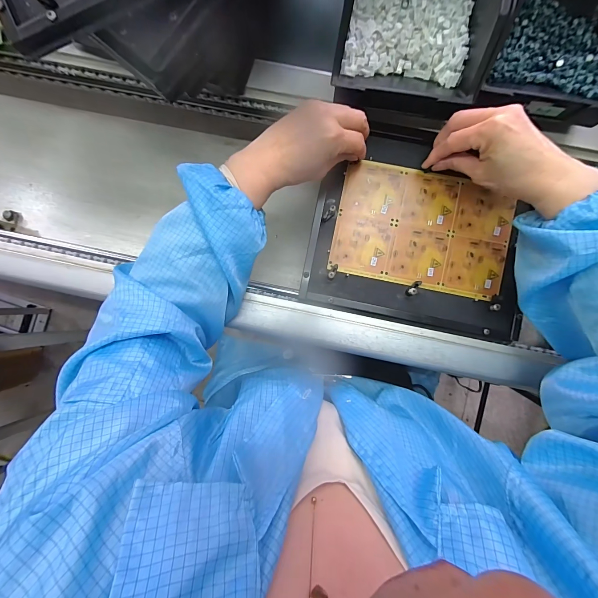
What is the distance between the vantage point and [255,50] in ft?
1.190

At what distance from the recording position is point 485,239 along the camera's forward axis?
36.0cm

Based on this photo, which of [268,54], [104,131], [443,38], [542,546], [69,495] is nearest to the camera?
[69,495]

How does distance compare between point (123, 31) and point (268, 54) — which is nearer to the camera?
point (123, 31)

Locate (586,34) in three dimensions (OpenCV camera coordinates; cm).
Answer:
(32.7, -30.1, 33.6)

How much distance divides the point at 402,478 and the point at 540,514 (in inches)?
3.36

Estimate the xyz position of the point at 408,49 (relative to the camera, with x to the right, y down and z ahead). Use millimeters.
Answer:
(124, -282, 333)

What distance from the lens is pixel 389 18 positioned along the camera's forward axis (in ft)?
1.063

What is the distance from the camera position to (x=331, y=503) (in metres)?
0.204

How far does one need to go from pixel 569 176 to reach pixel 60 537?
440 mm

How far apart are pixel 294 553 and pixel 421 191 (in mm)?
378

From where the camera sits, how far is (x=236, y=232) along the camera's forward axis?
286mm

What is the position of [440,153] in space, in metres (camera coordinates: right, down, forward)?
(0.159, -0.162, 0.328)

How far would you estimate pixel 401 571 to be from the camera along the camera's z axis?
17.0 centimetres

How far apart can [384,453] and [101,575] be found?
0.190m

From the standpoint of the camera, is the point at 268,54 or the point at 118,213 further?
the point at 118,213

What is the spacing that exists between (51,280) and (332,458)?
1.529 feet

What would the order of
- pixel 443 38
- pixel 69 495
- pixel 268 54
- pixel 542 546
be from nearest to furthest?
pixel 69 495
pixel 542 546
pixel 443 38
pixel 268 54

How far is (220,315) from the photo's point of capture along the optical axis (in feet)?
1.083

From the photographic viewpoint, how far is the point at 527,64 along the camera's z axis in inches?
12.68

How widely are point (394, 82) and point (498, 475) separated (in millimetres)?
411

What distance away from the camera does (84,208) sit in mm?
496

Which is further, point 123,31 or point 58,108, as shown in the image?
point 58,108
